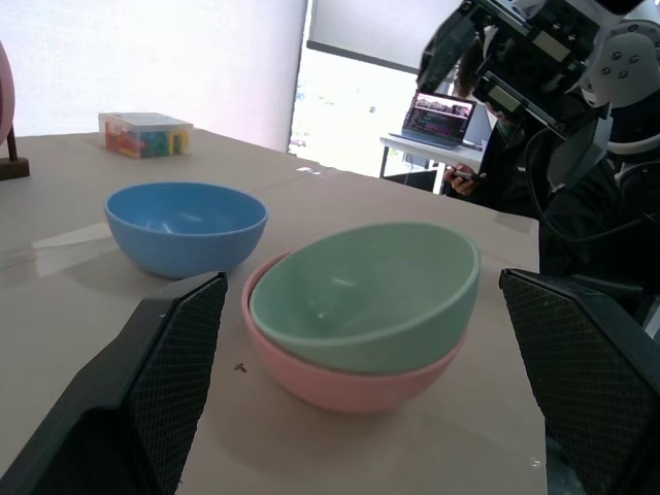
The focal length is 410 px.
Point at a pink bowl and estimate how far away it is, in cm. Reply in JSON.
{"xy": [328, 389], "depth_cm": 19.7}
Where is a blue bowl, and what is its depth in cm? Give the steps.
Pixel: (187, 237)
Edge pixels: (111, 230), (262, 230)
Apparent size = 262 − 111 = 151 px
True size ≈ 11.4 cm
Distance = focal length × true size ÷ apparent size = 410 × 11.4 ÷ 151 = 31.0 cm
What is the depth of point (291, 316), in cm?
26.5
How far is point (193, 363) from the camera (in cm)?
7.9
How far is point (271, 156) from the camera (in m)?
0.81
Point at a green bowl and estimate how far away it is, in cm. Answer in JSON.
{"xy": [374, 299], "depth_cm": 28.3}
